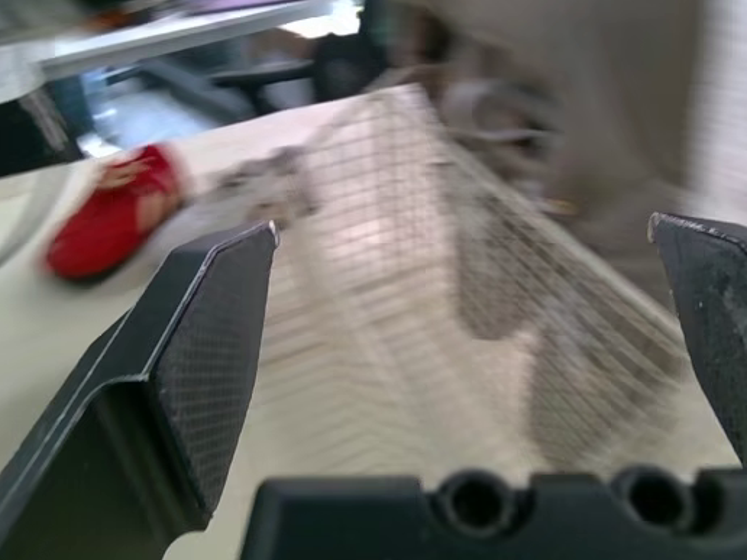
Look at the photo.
The physical width of the red shoe at column 138, row 194 comes out to 3 inches.
Based on the photo, the length of the red shoe at column 138, row 194 is estimated at 6 inches.
